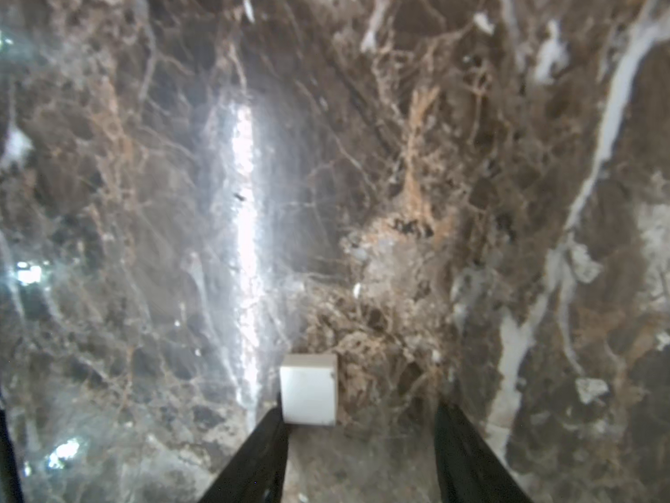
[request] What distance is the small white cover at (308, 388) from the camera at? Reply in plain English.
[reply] The camera is separated from the small white cover at (308, 388) by 9.4 cm.
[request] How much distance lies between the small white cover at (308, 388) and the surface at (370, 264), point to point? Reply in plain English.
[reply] Measured point to point, the small white cover at (308, 388) and the surface at (370, 264) are 4.2 cm apart.
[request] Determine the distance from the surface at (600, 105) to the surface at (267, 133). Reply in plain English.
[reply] The surface at (267, 133) lies at a distance from the surface at (600, 105) of about 8.9 cm.
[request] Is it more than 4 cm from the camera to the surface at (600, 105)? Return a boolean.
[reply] True
